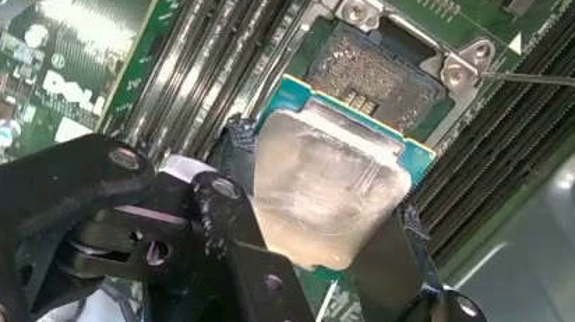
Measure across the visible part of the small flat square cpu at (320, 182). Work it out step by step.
Real size: about 3.9 cm
Endpoints: (253, 145), (385, 218)
Size in pixels = sqrt((385 - 253)^2 + (218 - 145)^2) = 151 px
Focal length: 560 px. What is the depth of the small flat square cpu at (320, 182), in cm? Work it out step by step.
Depth = focal length * real size / size in pixels = 560 * 3.9 / 151 = 14.5 cm
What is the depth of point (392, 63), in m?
0.21
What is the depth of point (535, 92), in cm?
21.5
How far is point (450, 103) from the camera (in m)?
0.22
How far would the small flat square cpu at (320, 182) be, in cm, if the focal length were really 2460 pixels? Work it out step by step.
Depth = focal length * real size / size in pixels = 2460 * 3.9 / 151 = 63.5 cm
